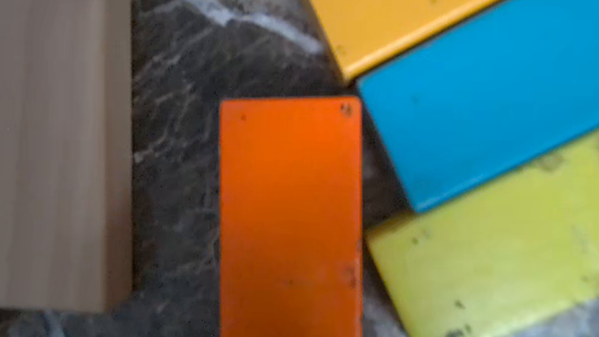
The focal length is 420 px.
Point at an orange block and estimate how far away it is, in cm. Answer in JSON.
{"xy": [287, 141], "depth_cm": 8.5}
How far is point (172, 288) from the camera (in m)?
0.11
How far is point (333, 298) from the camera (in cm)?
8.4
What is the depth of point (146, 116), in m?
0.11
